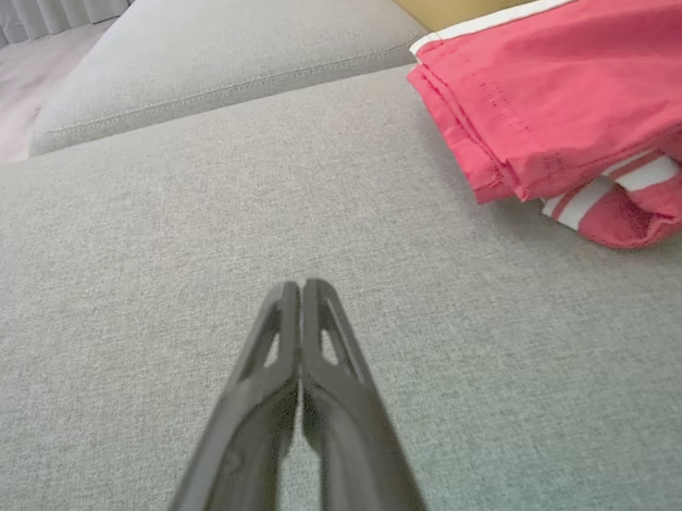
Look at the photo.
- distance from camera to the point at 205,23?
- ~80.6 centimeters
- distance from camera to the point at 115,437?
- ~19.0 centimeters
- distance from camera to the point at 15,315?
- ~24.7 centimeters
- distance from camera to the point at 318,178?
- ~30.4 centimeters
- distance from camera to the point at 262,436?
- ~7.1 centimeters
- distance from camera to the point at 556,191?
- ~22.3 centimeters
